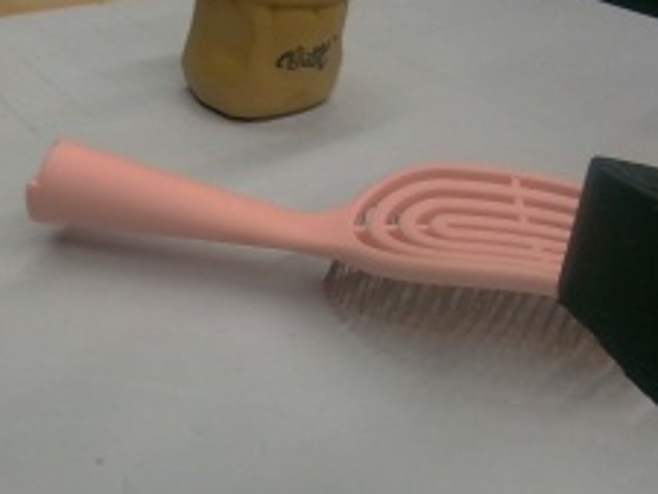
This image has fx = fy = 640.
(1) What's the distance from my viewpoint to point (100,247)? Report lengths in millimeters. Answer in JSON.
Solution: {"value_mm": 224}
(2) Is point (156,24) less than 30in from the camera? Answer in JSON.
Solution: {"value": true}
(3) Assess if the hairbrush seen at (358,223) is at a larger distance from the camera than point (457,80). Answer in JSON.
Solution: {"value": false}
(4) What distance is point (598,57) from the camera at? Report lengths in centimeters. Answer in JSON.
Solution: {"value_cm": 48.6}
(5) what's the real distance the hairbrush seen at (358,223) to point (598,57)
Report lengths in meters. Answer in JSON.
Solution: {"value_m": 0.345}
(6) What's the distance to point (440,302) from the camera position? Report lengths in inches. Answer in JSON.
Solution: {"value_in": 8.8}
